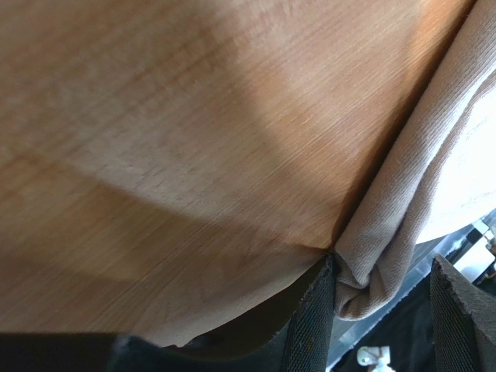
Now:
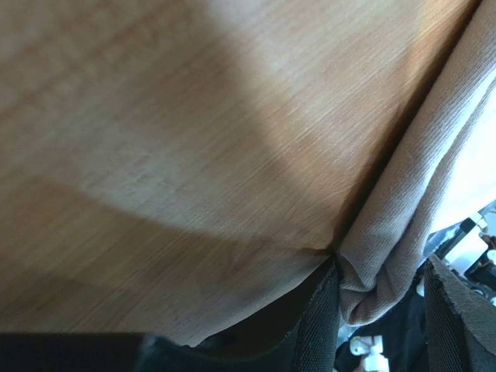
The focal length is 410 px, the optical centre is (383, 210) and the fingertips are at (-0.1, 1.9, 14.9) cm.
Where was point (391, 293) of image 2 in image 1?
[383, 293]
